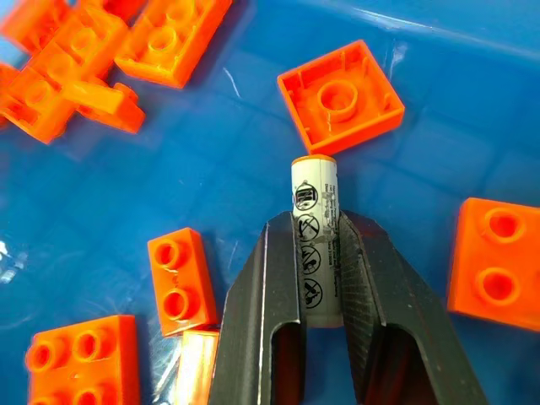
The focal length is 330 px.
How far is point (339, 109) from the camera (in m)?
0.119
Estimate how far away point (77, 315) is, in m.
0.122
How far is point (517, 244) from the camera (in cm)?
8.5
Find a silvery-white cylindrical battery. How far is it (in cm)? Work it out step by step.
Pixel: (315, 210)
Edges: (313, 155), (320, 326)
Apparent size = √((320 - 313)² + (326 - 155)²) = 171 px
True size ≈ 5.0 cm
Distance = focal length × true size / apparent size = 330 × 5.0 / 171 = 9.6 cm
